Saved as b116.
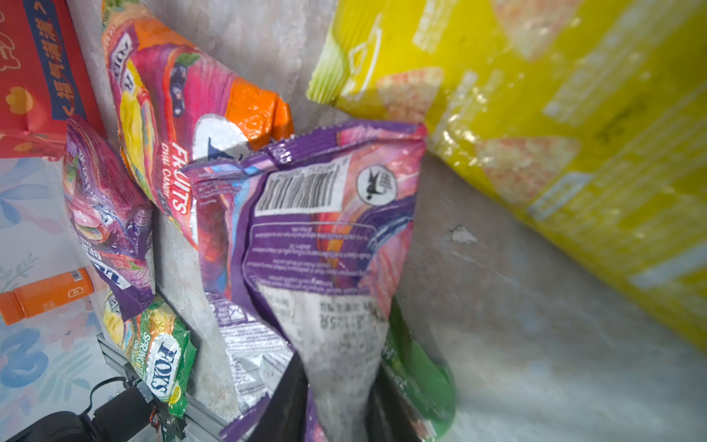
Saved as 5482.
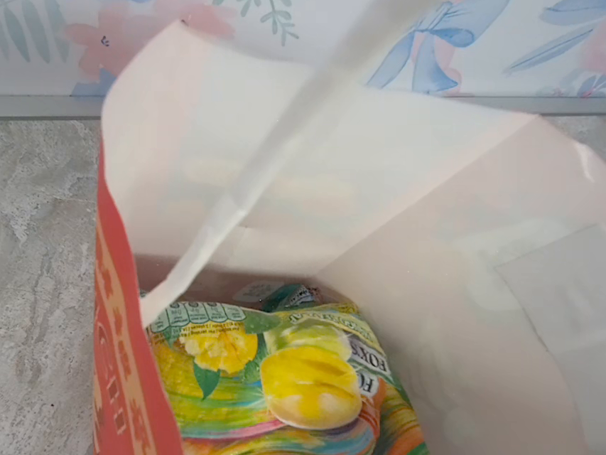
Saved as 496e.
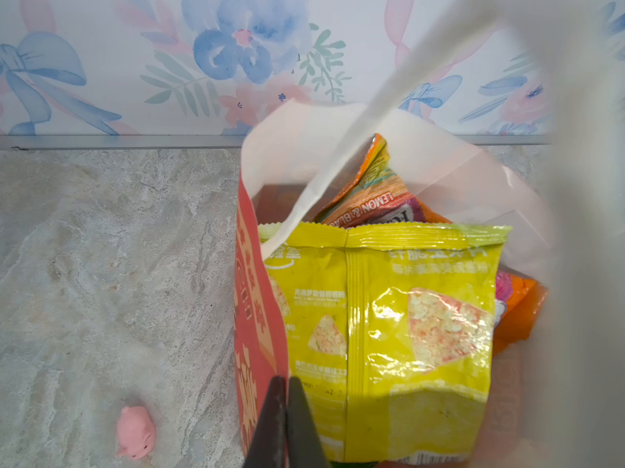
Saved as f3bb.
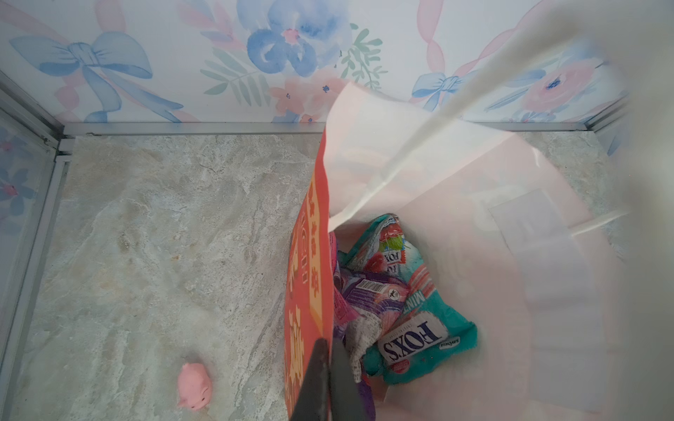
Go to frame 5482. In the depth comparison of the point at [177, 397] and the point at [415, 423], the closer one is the point at [177, 397].
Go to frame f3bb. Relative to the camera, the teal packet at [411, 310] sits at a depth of 23.1 cm.
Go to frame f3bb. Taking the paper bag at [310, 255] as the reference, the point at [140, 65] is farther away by 21.8 cm.
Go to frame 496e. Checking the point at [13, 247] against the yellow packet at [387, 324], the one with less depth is the yellow packet at [387, 324].
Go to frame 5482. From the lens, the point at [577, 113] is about 67.3 cm away.
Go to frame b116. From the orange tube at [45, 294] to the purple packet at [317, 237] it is 61.8 cm.
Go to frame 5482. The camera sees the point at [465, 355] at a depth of 23.3 cm.
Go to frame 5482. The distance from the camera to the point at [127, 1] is 38.4 cm.
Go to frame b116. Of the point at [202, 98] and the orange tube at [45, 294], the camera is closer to the point at [202, 98].
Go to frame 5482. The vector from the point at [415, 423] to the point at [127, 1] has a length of 35.5 cm.
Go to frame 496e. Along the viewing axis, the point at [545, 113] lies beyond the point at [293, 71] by 23.1 cm.
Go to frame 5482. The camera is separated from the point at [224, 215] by 19.2 cm.
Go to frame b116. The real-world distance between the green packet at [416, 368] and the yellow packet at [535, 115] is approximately 10.2 cm.
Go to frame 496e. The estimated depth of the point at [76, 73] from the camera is 30.8 cm.
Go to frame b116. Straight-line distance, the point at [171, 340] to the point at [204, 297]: 8.9 cm.
